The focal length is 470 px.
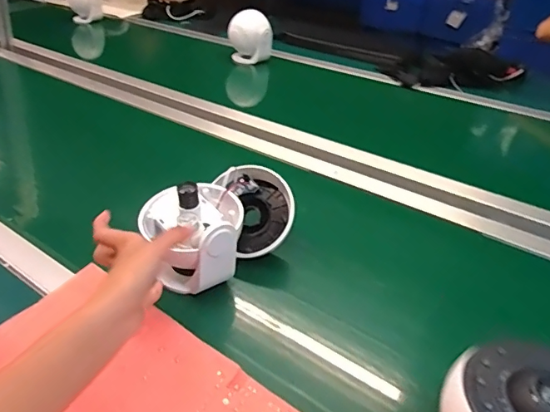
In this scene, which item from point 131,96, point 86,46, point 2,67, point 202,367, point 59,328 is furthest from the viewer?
point 86,46

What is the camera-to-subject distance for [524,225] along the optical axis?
724mm

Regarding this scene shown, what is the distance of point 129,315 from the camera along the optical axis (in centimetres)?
36.7

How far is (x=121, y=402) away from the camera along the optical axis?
41.8cm

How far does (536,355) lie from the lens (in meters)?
0.387

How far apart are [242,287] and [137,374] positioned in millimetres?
164

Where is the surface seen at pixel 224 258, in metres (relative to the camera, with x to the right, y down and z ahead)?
(-0.059, 0.054, 0.518)

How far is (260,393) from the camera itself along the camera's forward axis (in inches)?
17.47

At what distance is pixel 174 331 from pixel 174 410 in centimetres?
7.7

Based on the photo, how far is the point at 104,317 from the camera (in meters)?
0.350

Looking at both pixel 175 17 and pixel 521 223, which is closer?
pixel 521 223

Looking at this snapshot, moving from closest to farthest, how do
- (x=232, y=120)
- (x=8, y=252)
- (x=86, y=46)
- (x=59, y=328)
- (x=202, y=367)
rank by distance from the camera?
(x=59, y=328)
(x=202, y=367)
(x=8, y=252)
(x=232, y=120)
(x=86, y=46)

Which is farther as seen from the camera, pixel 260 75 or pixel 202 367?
pixel 260 75

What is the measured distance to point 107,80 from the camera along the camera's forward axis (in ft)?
3.395

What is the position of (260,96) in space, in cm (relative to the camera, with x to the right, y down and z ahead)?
(-5.1, -31.3, 131.8)

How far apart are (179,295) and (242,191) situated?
6.15 inches

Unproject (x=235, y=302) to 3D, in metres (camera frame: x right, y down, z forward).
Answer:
(-0.050, 0.109, 0.564)

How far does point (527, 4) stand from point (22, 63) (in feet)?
6.650

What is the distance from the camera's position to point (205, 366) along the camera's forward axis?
0.452m

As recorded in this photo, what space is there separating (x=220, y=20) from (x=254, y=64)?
21.67 inches

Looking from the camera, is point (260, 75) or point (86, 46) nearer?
point (260, 75)

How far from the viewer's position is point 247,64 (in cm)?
125.1

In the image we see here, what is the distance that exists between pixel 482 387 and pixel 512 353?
0.138ft
